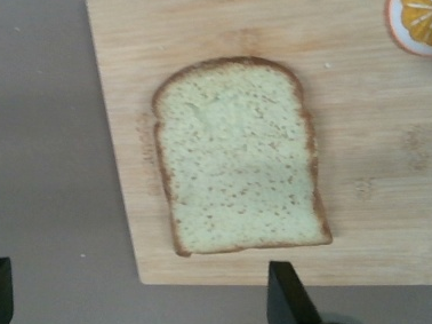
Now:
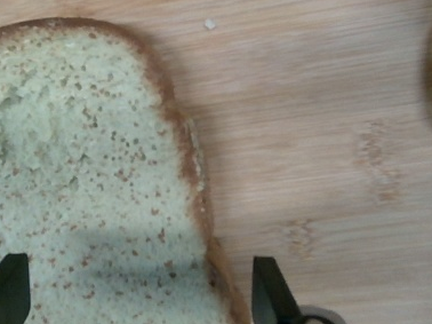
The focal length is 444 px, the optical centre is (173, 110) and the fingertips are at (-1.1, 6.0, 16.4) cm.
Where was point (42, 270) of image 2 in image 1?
[217, 195]
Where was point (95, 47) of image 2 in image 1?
[268, 76]
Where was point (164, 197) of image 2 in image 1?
[294, 159]
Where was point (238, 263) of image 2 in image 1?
[326, 201]
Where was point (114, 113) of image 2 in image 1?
[274, 112]
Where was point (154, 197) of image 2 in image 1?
[289, 158]
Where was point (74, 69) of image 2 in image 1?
[255, 86]
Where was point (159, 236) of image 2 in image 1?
[289, 180]
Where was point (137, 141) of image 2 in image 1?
[284, 127]
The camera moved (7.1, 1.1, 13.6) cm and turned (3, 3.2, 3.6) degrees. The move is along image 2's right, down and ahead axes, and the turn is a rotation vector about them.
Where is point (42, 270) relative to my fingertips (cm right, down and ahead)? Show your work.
Match in image 1: (217, 195)
Lens distortion: small
With the camera's turn undone = (217, 195) rotated by (-3, -3.2, -3.6) degrees = (198, 217)
Disparity in x = 198 - 42 = 156 px
Pixels from centre = 198 - 173 = 25 px
Depth = (focal length * move right - pixels from centre * move ahead) / disparity = (444 * 7.1 - 25 * 13.6) / 156 = (3152.4 - 340) / 156 = 2812.4 / 156 = 18.0 cm
Right of the camera = (x - centre x) * depth / focal length = (42 - 173) * 18.0 / 444 = -5.3 cm
Down from the camera = (y - centre y) * depth / focal length = (270 - 110) * 18.0 / 444 = 6.5 cm
From the fingertips = (right, down, depth) - fingertips = (-5.3, 6.5, 18.0) - (-1.1, 6.0, 16.4) = (-4.2, 0.5, 1.6) cm
Is that point where the fingertips would close? no
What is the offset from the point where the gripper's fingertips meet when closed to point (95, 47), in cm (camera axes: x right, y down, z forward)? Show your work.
Match in image 1: (268, 76)
Lens distortion: small
With the camera's turn undone = (268, 76) rotated by (-3, -3.2, -3.6) degrees = (241, 94)
Disparity in x = 241 - 95 = 146 px
Pixels from centre = 241 - 173 = 68 px
Depth = (focal length * move right - pixels from centre * move ahead) / disparity = (444 * 7.1 - 68 * 13.6) / 146 = (3152.4 - 924.8) / 146 = 2227.6 / 146 = 15.3 cm
Right of the camera = (x - centre x) * depth / focal length = (95 - 173) * 15.3 / 444 = -2.7 cm
Down from the camera = (y - centre y) * depth / focal length = (47 - 110) * 15.3 / 444 = -2.2 cm
From the fingertips = (right, down, depth) - fingertips = (-2.7, -2.2, 15.3) - (-1.1, 6.0, 16.4) = (-1.6, -8.2, -1.1) cm
Is that point where the fingertips would close? no
